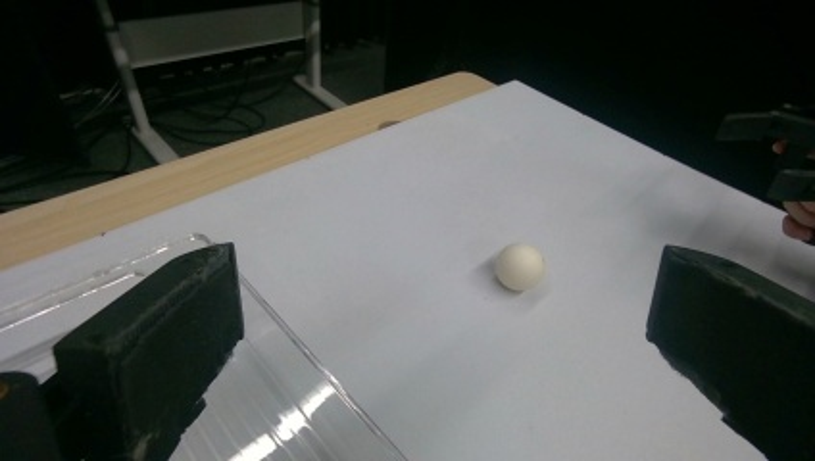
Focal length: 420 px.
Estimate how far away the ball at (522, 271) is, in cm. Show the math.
True size ≈ 3.7 cm
Edges: (505, 248), (533, 285)
Size in the image = √((533 − 505)² + (285 − 248)²) = 46 px
Depth = focal length × true size / size in the image = 420 × 3.7 / 46 = 33.8 cm
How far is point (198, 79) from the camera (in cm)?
197.2
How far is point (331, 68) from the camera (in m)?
2.281
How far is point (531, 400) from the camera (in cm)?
29.3
